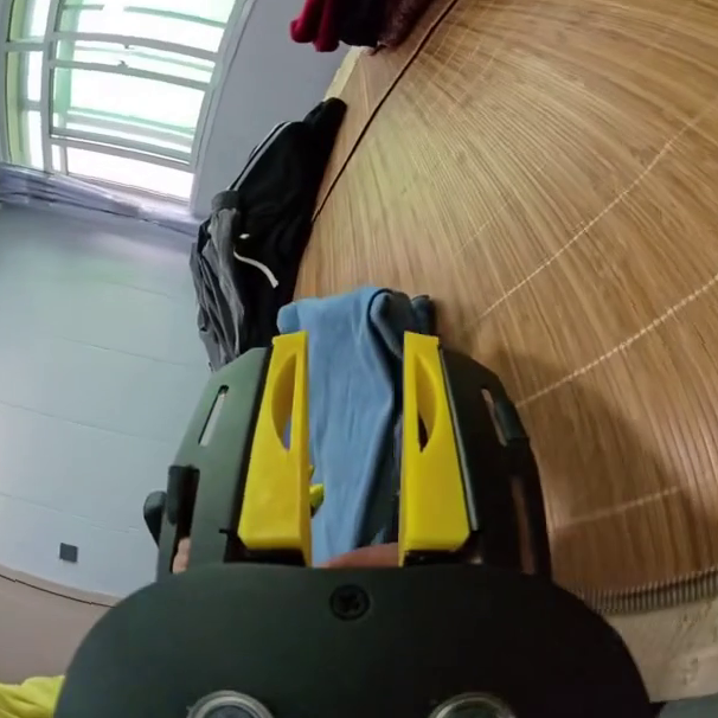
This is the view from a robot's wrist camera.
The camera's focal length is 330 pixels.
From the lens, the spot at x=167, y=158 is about 178 centimeters away.
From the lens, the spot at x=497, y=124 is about 21 centimeters away.
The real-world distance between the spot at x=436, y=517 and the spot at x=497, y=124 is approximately 28 centimeters.
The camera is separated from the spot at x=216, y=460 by 7 centimeters.
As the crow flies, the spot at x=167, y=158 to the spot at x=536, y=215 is 249 centimeters.
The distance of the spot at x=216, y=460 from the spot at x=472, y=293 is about 19 centimeters.
